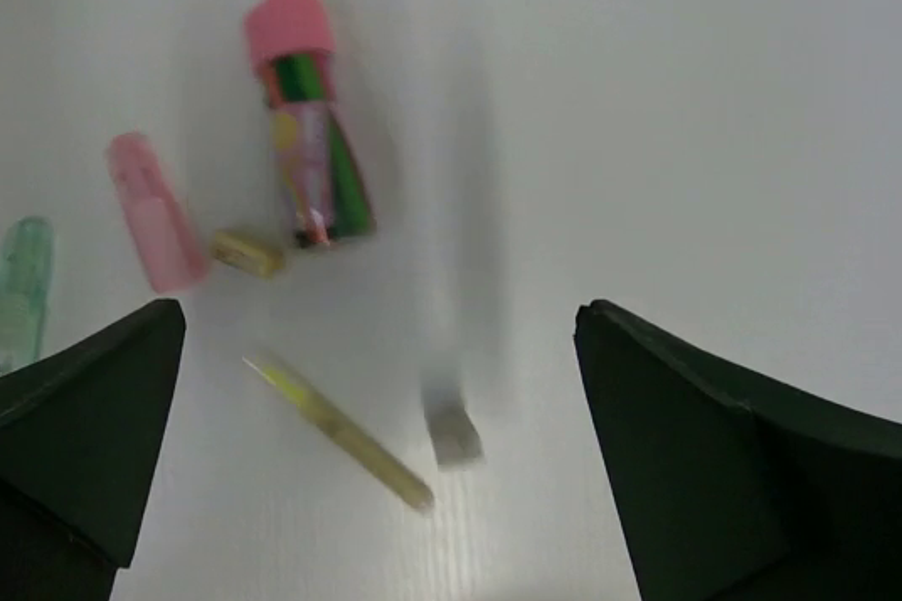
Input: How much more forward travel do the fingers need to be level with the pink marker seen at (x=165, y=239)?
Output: approximately 134 millimetres
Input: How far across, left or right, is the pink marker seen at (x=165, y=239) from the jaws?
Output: left 110 millimetres
